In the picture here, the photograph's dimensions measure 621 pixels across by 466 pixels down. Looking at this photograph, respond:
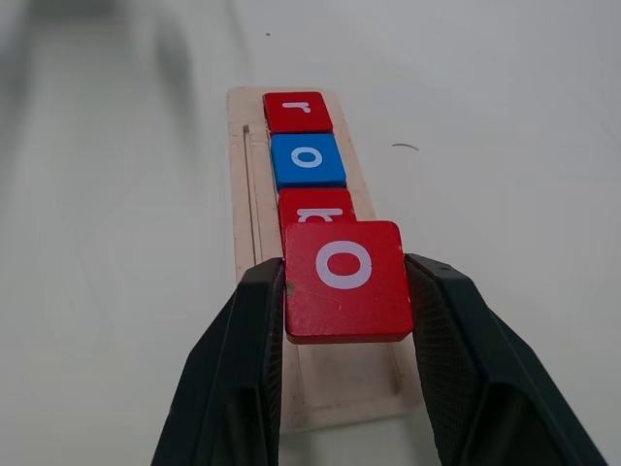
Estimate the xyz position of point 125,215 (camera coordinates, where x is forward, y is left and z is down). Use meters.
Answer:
(0.148, 0.070, -0.007)

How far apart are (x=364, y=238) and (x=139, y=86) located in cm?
15.1

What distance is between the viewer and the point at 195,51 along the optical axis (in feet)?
0.694

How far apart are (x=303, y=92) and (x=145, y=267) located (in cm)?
11.2

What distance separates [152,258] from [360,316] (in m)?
0.086

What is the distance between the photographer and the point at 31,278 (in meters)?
0.129

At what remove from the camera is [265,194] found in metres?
0.157

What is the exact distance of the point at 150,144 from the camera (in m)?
0.169

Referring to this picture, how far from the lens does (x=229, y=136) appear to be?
0.175 m

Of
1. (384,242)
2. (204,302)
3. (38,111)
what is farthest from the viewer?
(38,111)

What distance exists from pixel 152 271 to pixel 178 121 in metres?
0.078

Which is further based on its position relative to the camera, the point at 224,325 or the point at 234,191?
the point at 234,191

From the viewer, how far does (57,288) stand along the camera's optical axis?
0.129m

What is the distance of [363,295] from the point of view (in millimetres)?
91

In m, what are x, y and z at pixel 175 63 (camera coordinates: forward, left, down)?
(0.203, 0.070, -0.091)

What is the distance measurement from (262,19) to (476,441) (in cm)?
25.0

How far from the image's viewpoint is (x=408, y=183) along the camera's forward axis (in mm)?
178

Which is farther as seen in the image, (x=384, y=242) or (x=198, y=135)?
(x=198, y=135)

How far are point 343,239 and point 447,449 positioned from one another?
0.052 meters

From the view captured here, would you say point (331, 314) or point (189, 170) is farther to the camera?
point (189, 170)

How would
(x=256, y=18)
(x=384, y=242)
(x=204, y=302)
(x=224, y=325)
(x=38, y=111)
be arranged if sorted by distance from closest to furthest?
(x=224, y=325) < (x=384, y=242) < (x=204, y=302) < (x=38, y=111) < (x=256, y=18)

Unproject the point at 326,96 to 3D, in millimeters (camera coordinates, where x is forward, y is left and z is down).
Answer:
(204, -11, -73)

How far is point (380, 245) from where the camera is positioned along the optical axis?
3.90 inches
